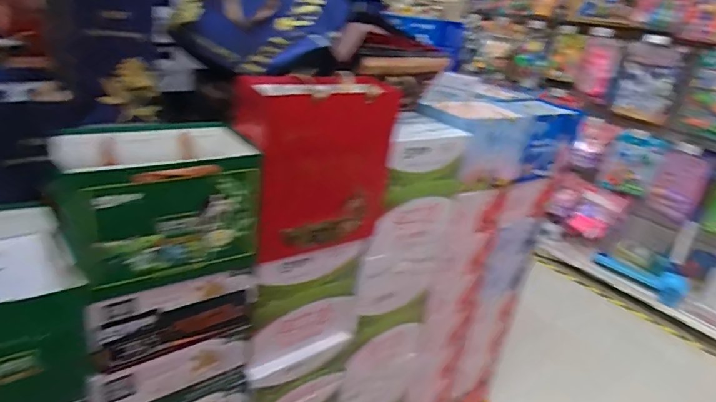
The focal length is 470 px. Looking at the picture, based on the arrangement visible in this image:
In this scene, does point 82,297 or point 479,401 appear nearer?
point 82,297

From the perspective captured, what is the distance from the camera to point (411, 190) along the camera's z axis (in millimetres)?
1084

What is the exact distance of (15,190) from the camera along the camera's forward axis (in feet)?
2.65

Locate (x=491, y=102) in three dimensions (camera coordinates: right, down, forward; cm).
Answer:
(38.9, -28.7, 138.5)

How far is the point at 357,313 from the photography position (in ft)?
3.67

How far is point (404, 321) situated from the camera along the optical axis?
125.8 cm

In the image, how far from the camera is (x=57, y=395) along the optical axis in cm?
67.9

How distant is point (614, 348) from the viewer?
2.41 metres

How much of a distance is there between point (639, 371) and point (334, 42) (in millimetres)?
2284

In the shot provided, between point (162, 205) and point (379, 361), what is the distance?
30.69 inches

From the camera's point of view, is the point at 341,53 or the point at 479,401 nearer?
the point at 341,53

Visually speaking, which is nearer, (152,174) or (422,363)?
(152,174)

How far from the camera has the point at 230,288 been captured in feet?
2.80

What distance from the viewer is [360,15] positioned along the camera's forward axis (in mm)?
1208

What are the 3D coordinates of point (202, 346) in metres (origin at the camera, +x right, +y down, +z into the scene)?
(-0.283, 0.264, 0.862)

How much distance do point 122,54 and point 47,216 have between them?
31.5cm

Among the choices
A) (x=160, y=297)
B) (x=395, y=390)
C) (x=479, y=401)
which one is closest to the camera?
(x=160, y=297)

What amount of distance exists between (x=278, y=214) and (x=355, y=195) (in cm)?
16.8

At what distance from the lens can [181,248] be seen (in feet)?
2.47

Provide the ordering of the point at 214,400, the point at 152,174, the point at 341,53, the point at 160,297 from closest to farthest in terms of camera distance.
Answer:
the point at 152,174 → the point at 160,297 → the point at 214,400 → the point at 341,53

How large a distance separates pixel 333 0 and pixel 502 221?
2.641 feet

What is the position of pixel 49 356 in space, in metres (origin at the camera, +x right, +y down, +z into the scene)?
(-0.423, 0.213, 0.650)

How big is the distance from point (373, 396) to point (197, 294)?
71.8 centimetres
